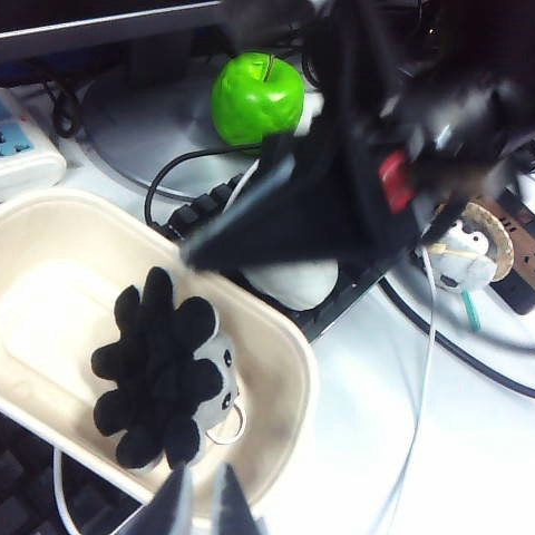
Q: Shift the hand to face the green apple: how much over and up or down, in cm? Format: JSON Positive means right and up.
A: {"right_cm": 0.9, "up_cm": 0.7}
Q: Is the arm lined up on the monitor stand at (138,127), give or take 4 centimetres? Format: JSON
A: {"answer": false}
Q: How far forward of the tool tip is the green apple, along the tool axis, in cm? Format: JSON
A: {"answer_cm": 35.8}
